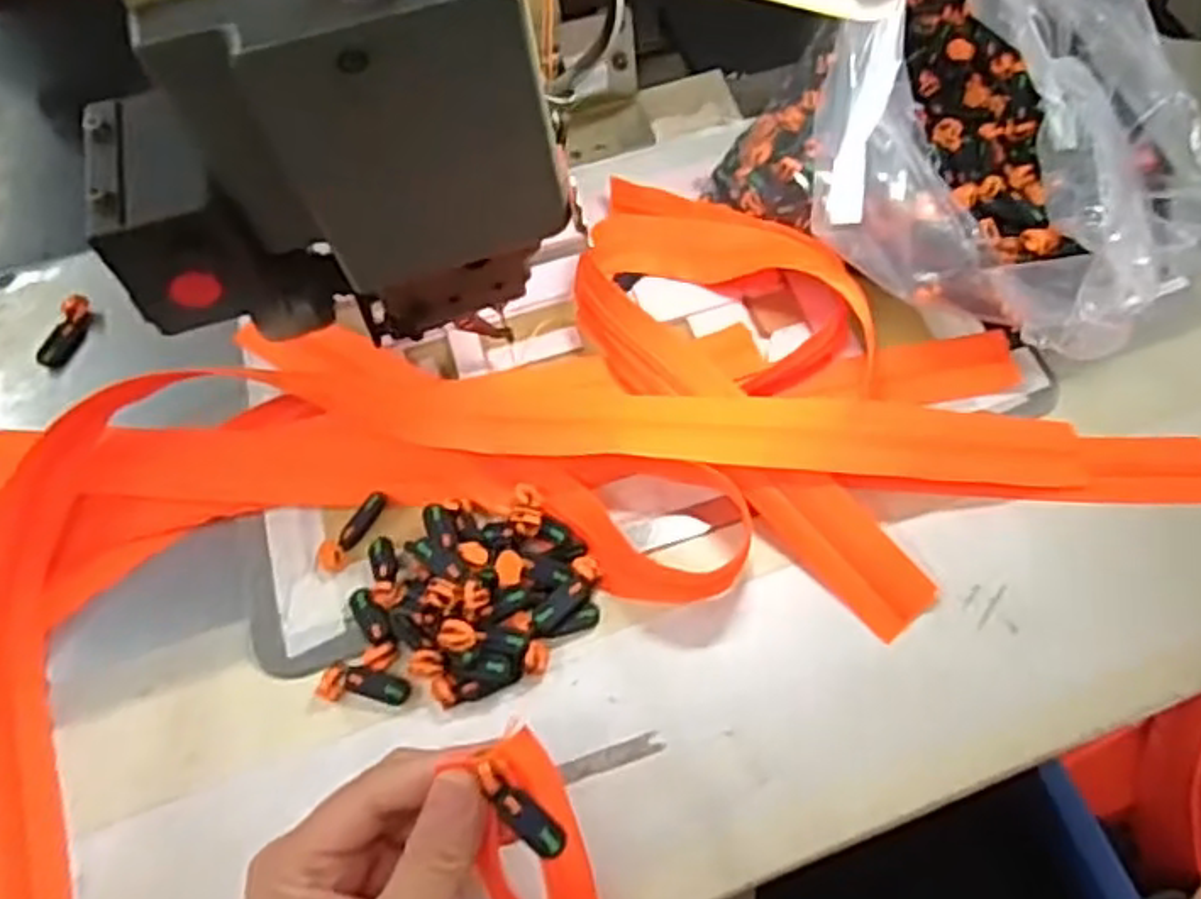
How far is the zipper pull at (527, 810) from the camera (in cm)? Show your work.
Edge pixels: (477, 768), (560, 855)
Real span ≈ 3.8 cm
Span in pixels = sqrt((560 - 477)^2 + (855 - 768)^2) = 120 px
Focal length ≈ 940 px
Depth = focal length * real span / span in pixels = 940 * 3.8 / 120 = 29.8 cm
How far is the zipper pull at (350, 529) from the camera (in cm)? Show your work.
Edge pixels: (383, 493), (321, 569)
Real span ≈ 4.3 cm
Span in pixels = sqrt((383 - 321)^2 + (569 - 493)^2) = 98 px
Depth = focal length * real span / span in pixels = 940 * 4.3 / 98 = 41.2 cm
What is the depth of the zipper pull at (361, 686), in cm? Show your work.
Edge pixels: (319, 683), (412, 692)
Real span ≈ 3.8 cm
Span in pixels = sqrt((412 - 319)^2 + (692 - 683)^2) = 93 px
Depth = focal length * real span / span in pixels = 940 * 3.8 / 93 = 38.4 cm
